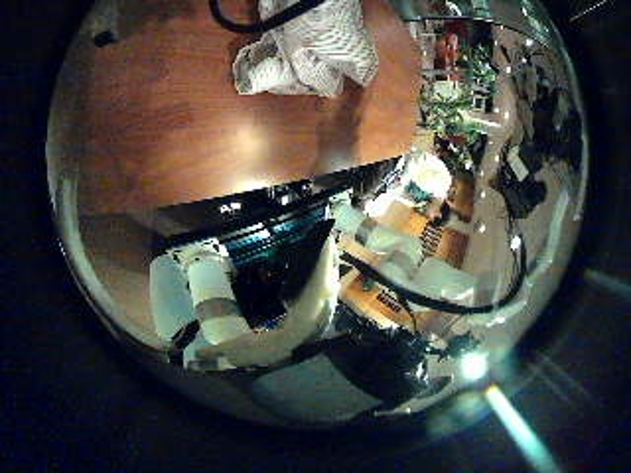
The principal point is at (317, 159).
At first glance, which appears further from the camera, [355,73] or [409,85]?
[409,85]

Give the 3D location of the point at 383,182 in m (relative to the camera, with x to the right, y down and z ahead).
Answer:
(0.465, 0.161, 0.999)

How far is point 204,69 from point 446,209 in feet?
5.044

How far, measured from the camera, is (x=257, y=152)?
9.61 inches

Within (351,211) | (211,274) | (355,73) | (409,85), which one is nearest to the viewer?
(355,73)

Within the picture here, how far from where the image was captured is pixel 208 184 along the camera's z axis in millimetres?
202

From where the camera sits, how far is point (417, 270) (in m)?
0.265

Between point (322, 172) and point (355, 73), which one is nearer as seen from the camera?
point (355, 73)

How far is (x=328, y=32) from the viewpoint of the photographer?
0.397ft

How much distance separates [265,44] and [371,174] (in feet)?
3.218

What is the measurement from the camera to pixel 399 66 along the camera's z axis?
47.2cm

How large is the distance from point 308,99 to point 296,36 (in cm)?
14.5

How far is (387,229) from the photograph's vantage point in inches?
15.46

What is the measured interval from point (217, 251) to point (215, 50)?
400mm

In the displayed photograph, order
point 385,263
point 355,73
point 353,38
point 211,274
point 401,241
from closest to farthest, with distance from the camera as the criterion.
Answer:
point 353,38, point 355,73, point 211,274, point 385,263, point 401,241

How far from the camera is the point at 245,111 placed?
0.212m

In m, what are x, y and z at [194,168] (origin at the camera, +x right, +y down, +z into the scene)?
(-0.185, 0.013, 0.182)

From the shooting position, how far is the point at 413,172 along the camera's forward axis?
1.059m

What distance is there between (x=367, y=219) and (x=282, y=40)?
492mm

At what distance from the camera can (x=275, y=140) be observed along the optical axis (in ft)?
0.852

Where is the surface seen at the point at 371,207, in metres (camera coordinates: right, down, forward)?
(0.380, 0.342, 0.990)

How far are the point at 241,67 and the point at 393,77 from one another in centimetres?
50.3

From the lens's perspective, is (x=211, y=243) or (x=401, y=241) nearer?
(x=211, y=243)
